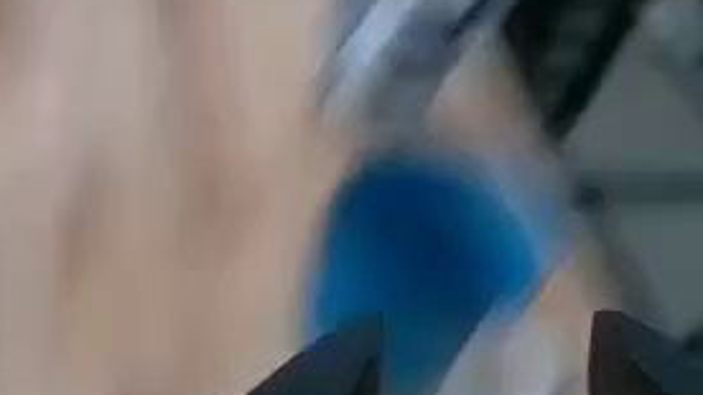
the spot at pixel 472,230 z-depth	31.8 cm
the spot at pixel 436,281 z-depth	30.6 cm
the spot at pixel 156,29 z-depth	50.3 cm
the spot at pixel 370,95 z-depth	47.6 cm
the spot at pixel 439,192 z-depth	32.7 cm
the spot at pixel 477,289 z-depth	30.2 cm
